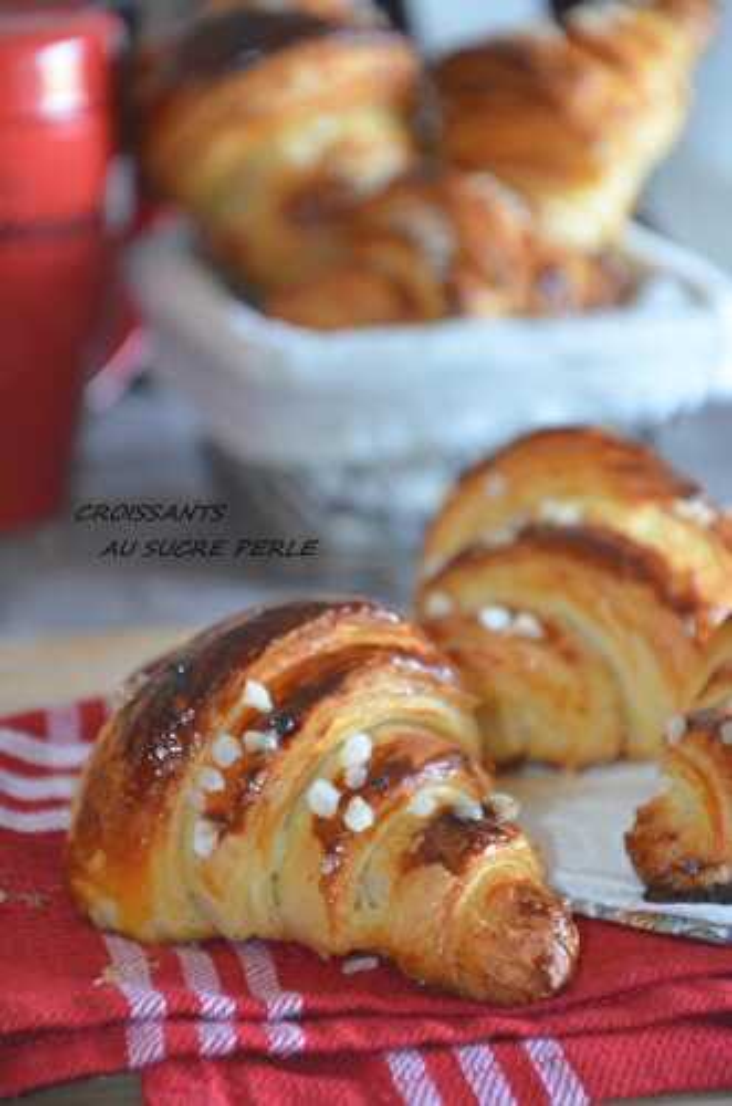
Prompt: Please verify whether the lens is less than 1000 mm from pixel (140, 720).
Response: Yes

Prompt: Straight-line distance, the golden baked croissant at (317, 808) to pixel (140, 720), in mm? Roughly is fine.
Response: 45

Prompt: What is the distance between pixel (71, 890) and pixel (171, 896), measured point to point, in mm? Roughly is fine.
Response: 27

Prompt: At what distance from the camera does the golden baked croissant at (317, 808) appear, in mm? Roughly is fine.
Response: 642

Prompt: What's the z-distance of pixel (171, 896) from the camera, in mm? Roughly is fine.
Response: 649

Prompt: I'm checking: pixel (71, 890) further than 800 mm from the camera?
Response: No

